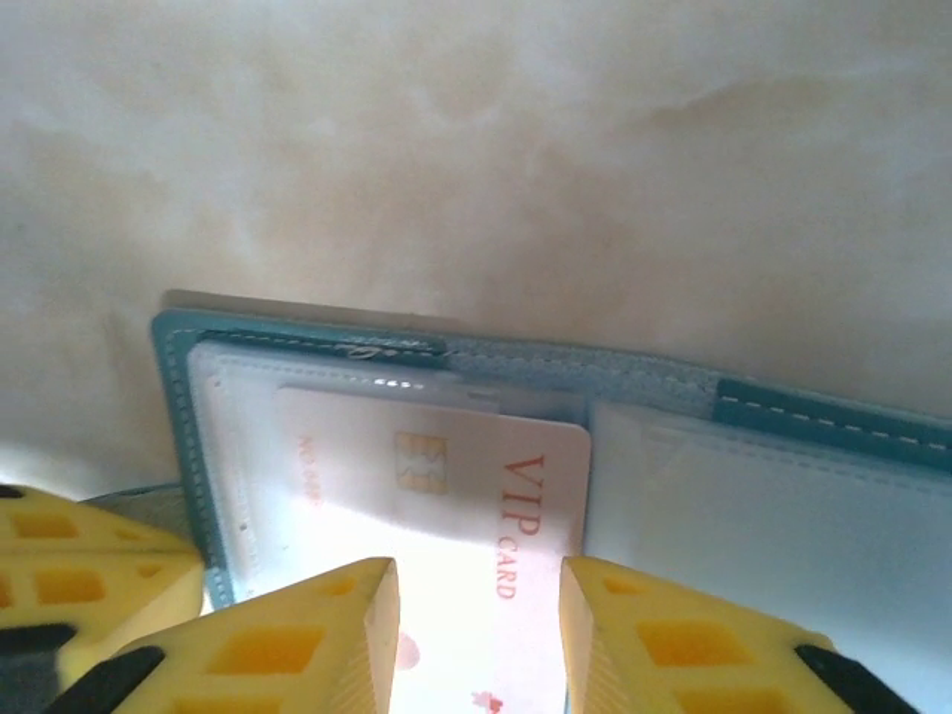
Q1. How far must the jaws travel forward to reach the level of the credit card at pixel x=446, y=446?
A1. 13 millimeters from the fingertips.

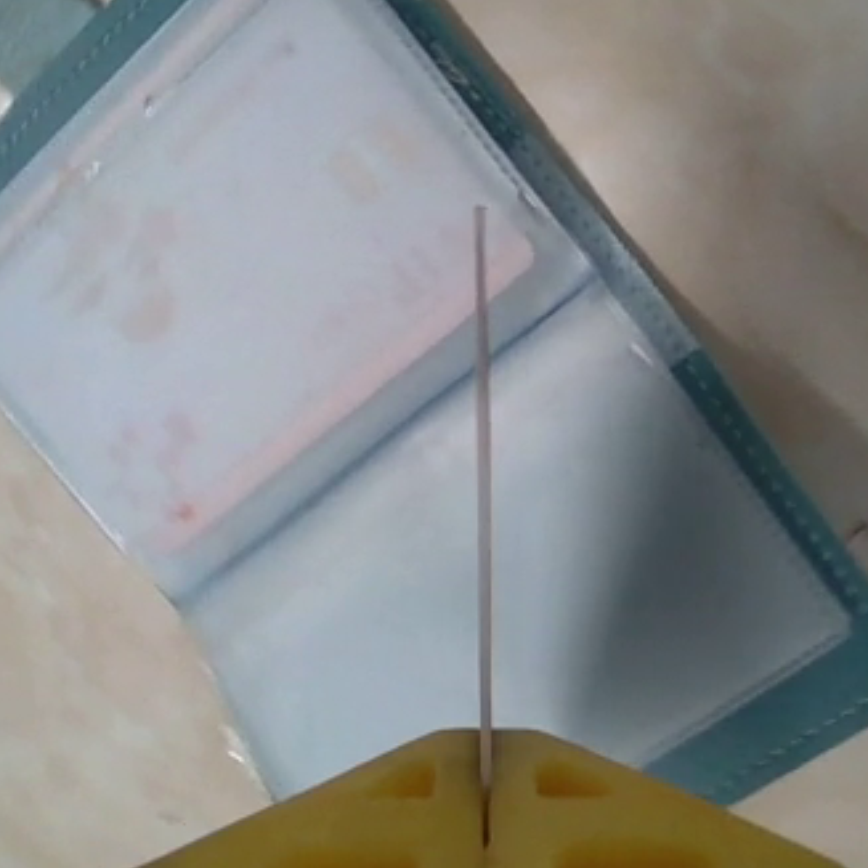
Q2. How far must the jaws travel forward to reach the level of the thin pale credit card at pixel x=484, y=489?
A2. 71 millimeters from the fingertips.

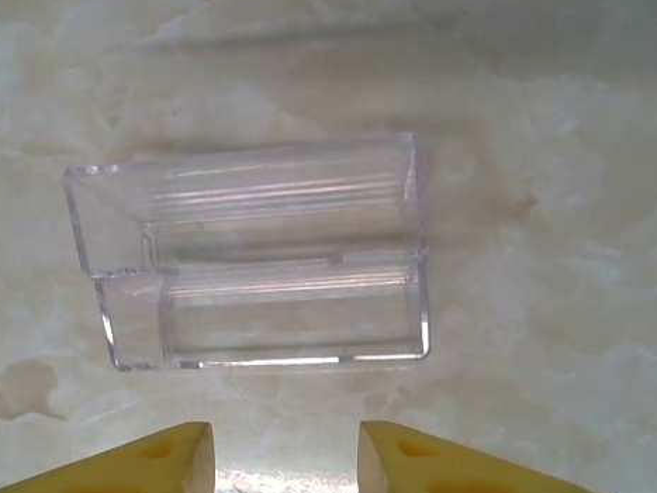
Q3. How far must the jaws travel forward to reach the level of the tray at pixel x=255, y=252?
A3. 126 millimeters from the fingertips.

